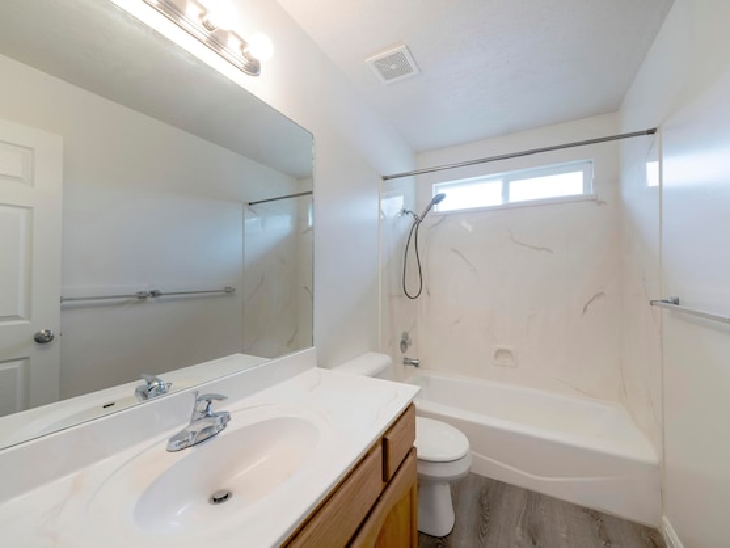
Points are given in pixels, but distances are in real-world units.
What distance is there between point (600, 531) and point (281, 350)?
172 cm

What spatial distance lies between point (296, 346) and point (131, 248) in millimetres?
741

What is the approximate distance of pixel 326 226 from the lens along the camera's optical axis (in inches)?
59.3

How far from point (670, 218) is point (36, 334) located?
85.6 inches

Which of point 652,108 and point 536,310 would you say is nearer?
point 652,108

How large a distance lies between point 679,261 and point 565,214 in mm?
969

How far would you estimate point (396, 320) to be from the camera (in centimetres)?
228

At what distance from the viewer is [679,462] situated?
44.4 inches

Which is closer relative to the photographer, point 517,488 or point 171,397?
point 171,397

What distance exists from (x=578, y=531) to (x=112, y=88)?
2457 mm

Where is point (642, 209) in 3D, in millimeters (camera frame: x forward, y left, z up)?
(1479, -1509, 351)

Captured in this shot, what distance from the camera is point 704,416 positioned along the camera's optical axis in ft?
3.17

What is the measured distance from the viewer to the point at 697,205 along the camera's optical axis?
99 centimetres

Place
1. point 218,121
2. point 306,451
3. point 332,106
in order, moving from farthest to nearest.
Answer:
point 332,106 → point 218,121 → point 306,451

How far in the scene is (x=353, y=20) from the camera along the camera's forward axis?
1.29 metres

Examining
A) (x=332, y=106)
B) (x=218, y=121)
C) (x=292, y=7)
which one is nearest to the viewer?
(x=218, y=121)

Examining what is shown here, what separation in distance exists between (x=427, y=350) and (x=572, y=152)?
6.22 feet

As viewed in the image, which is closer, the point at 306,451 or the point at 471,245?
the point at 306,451

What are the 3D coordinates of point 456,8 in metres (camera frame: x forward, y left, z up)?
(1.21, -0.40, 1.14)

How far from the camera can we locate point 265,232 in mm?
1238

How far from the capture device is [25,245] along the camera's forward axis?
656 millimetres

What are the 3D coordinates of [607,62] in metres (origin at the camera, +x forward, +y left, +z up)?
(1.47, -1.30, 1.13)

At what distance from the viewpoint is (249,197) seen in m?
1.17
